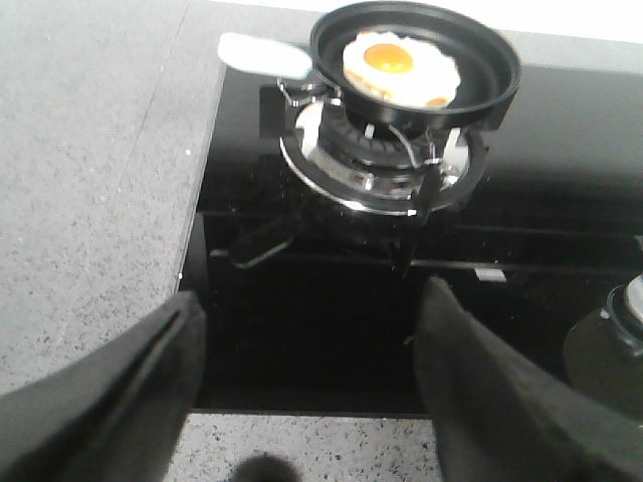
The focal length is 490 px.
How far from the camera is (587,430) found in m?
0.07

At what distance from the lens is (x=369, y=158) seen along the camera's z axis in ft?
1.24

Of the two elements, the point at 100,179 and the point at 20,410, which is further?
the point at 100,179

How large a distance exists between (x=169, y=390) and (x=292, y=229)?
264 mm

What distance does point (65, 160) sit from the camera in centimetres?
38.7

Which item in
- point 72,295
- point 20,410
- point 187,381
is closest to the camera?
point 20,410

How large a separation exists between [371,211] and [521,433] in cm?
29.6

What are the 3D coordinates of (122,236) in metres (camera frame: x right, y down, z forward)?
(-0.138, 0.012, 0.341)

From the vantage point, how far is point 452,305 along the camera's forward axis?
103 millimetres

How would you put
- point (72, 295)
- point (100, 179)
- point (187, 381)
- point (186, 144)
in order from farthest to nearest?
point (186, 144), point (100, 179), point (72, 295), point (187, 381)

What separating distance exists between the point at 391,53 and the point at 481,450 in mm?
353

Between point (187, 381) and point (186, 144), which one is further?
point (186, 144)

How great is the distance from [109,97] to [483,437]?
448mm

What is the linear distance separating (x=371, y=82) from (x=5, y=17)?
41.8cm

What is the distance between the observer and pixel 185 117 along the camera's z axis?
43.9 cm

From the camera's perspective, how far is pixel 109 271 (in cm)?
32.1

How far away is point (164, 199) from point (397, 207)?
6.88 inches

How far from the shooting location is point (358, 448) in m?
0.26

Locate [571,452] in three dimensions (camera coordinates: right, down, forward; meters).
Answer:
(0.032, 0.030, 0.064)

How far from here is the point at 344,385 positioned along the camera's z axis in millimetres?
281

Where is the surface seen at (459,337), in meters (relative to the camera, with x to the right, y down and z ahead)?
(0.027, 0.024, 0.098)

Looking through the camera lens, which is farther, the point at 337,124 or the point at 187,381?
the point at 337,124

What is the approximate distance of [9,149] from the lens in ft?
1.28
